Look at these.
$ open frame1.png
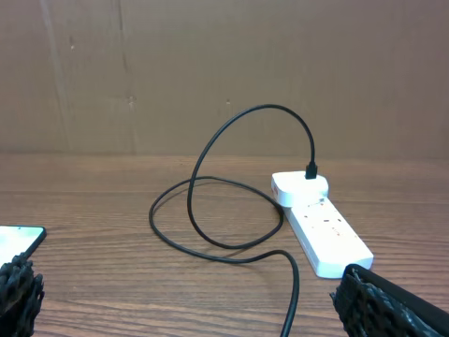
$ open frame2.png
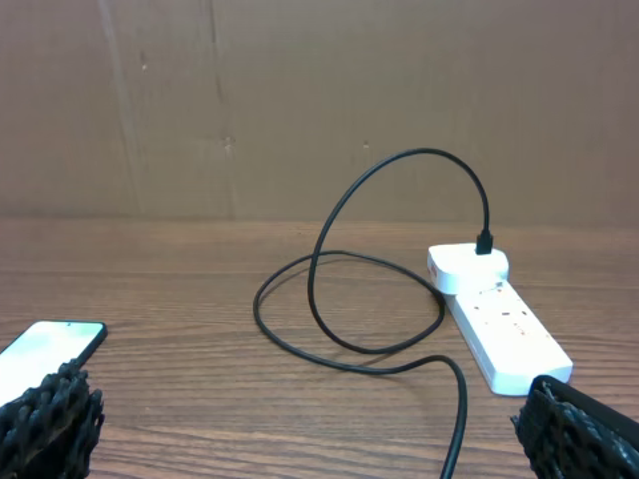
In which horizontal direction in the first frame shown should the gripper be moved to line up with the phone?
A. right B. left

B. left

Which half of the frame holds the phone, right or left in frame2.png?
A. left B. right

A. left

